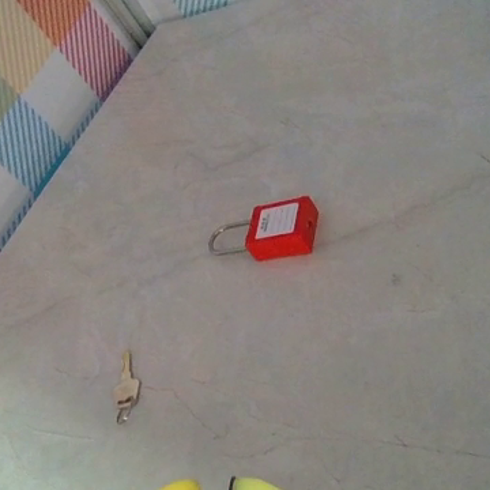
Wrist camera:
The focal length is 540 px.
> If a robot used the red padlock near <282, 232>'s position as its estimate of where the small key near <127, 391> is, which way would that estimate be off in the image, left or right?
A: right
B: left
A
> Would the test x > width / 2 evaluate to true for the small key near <127, 391>?
A: yes
B: no
B
